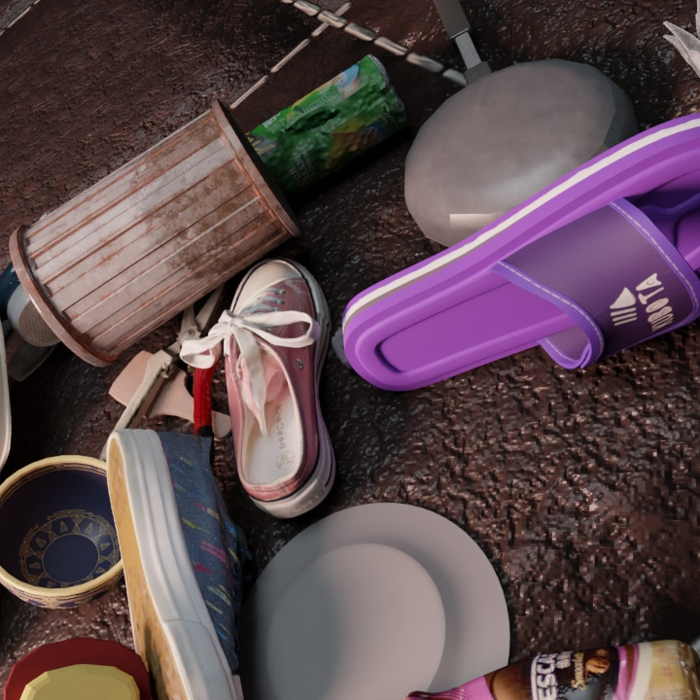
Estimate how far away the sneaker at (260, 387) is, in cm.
64.0
